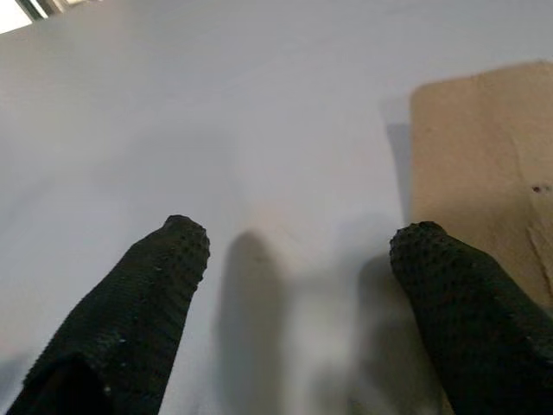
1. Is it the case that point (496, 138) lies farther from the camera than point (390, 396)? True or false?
true
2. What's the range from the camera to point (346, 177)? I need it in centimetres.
13.3 cm
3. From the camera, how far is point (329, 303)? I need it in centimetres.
10.5 cm
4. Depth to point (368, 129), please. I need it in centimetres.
14.6 cm
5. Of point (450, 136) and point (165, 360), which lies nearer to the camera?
point (165, 360)
